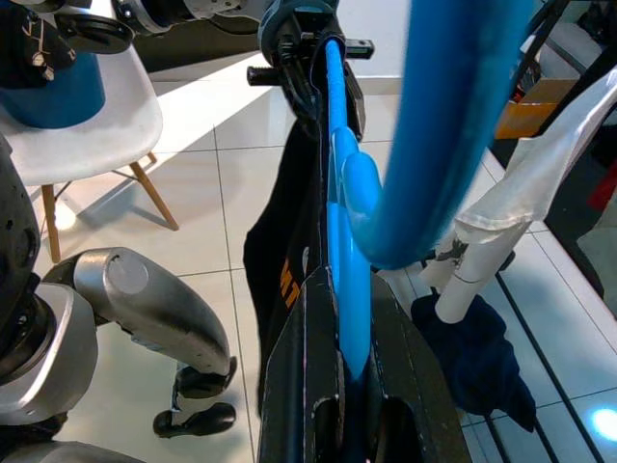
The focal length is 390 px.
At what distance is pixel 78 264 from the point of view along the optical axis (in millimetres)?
453

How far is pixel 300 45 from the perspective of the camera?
0.263 metres

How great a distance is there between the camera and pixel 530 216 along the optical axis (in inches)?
21.89

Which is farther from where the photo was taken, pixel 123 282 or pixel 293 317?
pixel 123 282

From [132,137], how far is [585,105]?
3.047 ft

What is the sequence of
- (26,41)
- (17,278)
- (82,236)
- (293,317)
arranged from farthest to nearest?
(82,236) → (26,41) → (17,278) → (293,317)

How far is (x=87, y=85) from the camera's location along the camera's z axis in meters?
0.924

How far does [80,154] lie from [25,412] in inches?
28.96

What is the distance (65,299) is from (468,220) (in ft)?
1.730

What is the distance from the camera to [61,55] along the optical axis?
2.698 feet

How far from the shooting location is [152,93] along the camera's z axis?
1054mm

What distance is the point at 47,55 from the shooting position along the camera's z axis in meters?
0.805

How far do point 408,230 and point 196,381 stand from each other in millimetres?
706

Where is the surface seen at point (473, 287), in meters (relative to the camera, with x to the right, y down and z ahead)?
(0.297, 0.115, 0.691)

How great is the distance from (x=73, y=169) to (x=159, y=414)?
1.989 feet

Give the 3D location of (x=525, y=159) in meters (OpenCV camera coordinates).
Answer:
(0.320, -0.092, 0.567)

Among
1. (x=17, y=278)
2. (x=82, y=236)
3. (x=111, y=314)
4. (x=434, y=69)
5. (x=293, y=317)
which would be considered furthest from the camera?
(x=82, y=236)

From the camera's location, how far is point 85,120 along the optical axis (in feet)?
3.154

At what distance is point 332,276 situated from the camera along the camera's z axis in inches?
3.19

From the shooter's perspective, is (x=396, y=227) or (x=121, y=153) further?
(x=121, y=153)

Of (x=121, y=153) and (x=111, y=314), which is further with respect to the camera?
(x=121, y=153)

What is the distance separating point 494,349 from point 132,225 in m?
1.053

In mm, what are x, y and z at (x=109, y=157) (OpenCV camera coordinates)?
(-474, -157, 937)
